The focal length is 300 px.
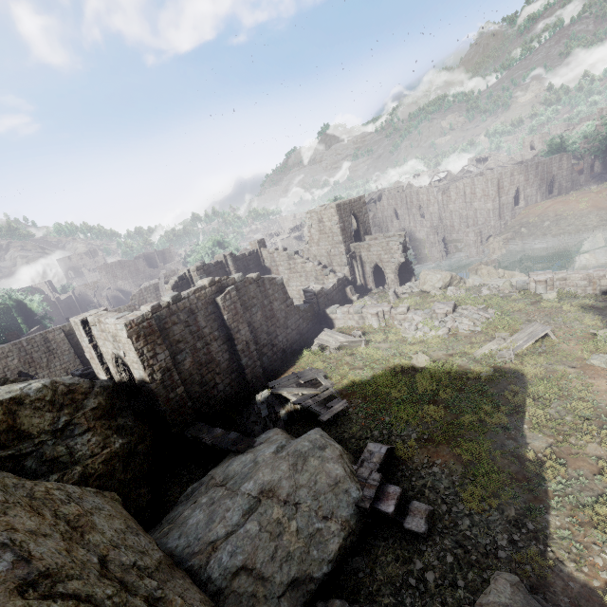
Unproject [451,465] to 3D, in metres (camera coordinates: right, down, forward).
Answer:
(5.01, 5.46, 10.24)

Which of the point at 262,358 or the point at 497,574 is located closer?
the point at 497,574

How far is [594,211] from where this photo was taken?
38406mm

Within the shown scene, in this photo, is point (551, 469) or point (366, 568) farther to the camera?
point (551, 469)

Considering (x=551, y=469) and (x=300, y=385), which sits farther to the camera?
(x=300, y=385)

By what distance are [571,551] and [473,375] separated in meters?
7.40

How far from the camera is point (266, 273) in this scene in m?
33.8

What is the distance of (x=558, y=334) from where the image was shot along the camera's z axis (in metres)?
15.2

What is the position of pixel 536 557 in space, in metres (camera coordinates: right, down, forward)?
(5.48, 5.97, 7.14)

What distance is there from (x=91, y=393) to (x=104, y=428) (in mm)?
1481

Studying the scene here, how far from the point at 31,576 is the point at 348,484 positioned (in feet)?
24.4

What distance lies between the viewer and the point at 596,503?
7891 millimetres

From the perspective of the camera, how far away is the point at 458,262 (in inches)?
1750

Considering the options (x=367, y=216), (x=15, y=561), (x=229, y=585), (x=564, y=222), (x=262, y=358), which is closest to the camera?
(x=15, y=561)

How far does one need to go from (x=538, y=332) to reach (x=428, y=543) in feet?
37.7

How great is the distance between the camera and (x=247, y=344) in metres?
18.3

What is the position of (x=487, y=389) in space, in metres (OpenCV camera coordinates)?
(7.89, 3.69, 13.05)

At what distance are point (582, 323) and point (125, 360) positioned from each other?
23.0 meters

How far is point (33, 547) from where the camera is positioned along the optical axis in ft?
17.6

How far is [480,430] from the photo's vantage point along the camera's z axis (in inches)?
438

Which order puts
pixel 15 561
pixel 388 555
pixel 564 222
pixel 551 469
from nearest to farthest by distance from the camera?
pixel 15 561
pixel 388 555
pixel 551 469
pixel 564 222

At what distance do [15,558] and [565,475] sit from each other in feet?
42.1

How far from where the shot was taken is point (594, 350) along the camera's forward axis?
12789 mm
